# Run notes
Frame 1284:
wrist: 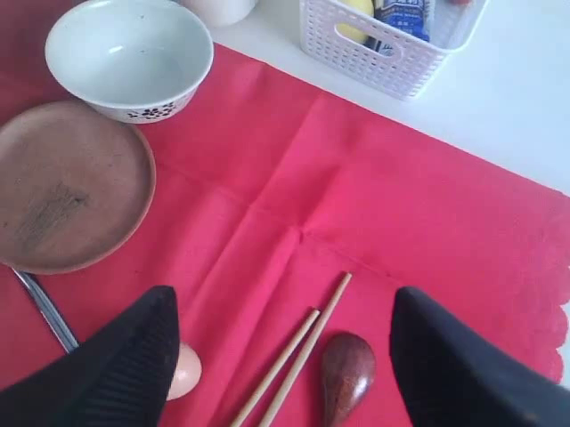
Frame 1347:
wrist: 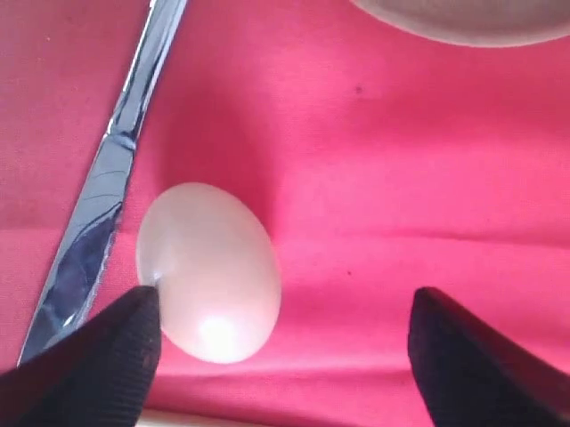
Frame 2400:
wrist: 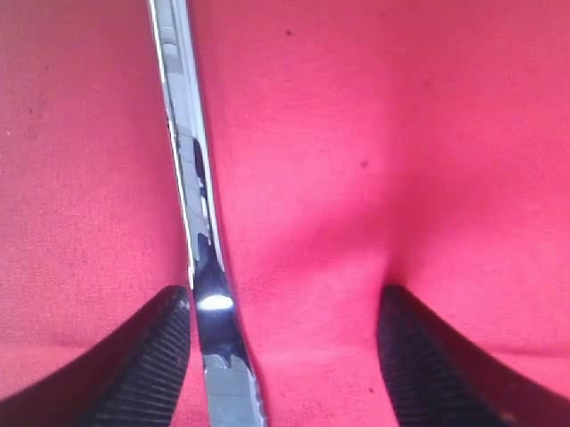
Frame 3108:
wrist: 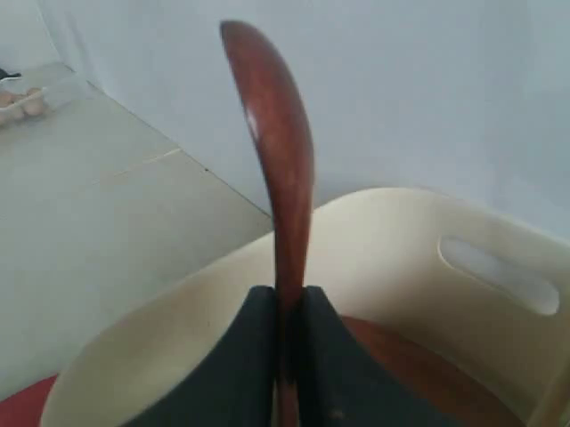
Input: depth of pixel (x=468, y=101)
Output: about 24.3 cm
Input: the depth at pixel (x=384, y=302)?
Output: about 33.5 cm
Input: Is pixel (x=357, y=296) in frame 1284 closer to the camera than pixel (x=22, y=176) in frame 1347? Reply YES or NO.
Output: NO
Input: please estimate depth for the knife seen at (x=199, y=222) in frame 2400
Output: about 12.0 cm
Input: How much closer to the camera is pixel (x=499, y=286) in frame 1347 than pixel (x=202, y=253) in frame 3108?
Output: 35.2 cm
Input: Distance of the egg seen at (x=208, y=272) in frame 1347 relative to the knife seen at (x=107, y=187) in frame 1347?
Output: about 5.2 cm
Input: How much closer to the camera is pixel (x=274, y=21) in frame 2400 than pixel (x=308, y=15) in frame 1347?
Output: 3.6 cm
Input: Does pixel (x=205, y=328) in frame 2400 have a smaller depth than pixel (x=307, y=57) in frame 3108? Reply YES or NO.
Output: YES
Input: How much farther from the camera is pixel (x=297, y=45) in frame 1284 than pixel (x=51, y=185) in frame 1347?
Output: 28.3 cm
